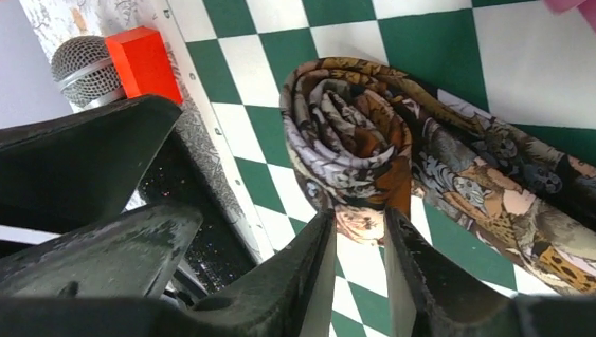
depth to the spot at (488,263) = 6.9 in.
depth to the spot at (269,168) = 10.6 in.
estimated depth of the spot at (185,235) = 5.4 in.
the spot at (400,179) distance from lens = 5.7 in.
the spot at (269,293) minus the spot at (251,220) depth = -9.9 in.
